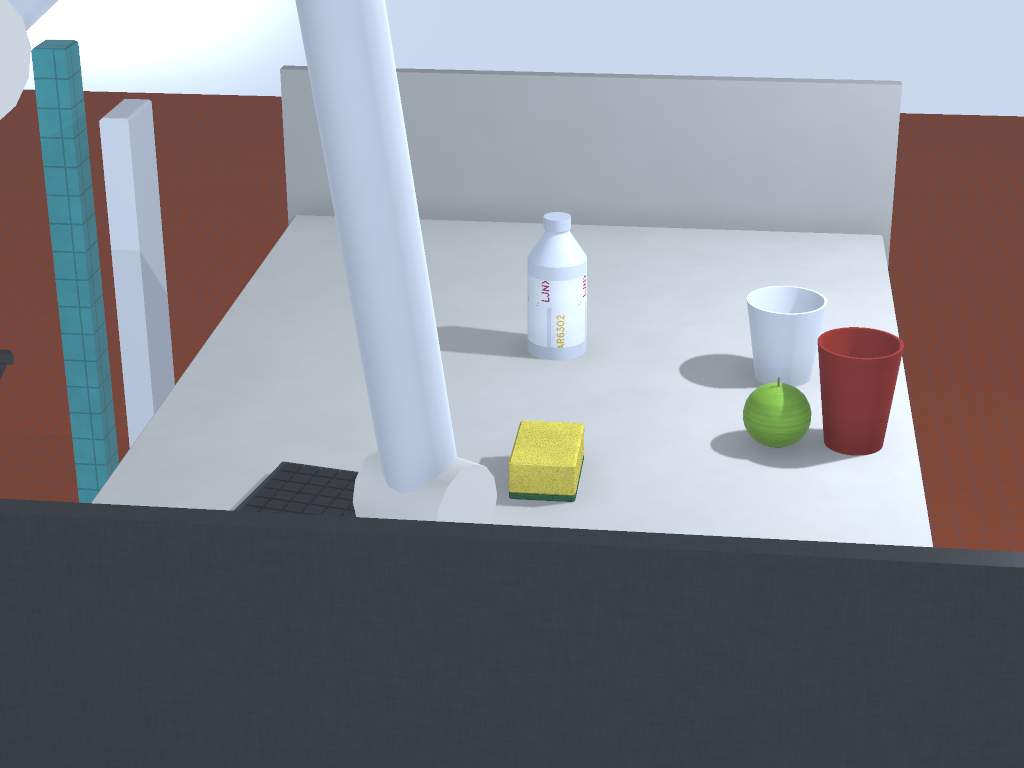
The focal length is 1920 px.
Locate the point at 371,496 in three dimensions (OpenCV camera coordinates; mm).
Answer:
(-110, 88, 1508)

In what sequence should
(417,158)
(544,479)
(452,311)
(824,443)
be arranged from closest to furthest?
(544,479)
(824,443)
(452,311)
(417,158)

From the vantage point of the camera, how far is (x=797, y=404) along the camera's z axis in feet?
6.206

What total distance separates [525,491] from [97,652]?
631mm

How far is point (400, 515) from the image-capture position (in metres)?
1.492

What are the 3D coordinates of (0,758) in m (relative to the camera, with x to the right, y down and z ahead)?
(-0.346, 0.253, 1.301)

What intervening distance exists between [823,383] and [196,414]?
2.119 feet

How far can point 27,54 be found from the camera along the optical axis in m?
1.073

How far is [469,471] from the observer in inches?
58.72

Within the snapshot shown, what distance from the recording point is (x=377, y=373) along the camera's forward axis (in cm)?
143.5

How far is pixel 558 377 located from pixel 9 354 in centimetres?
104.1

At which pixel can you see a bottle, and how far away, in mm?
(557, 292), 2101 mm

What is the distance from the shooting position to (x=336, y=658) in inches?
48.66

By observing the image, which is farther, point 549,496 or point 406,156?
point 549,496

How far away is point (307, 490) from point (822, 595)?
73.5 cm

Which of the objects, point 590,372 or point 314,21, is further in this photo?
point 590,372

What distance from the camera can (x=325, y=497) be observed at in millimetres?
1789

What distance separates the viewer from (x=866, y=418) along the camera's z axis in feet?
6.179
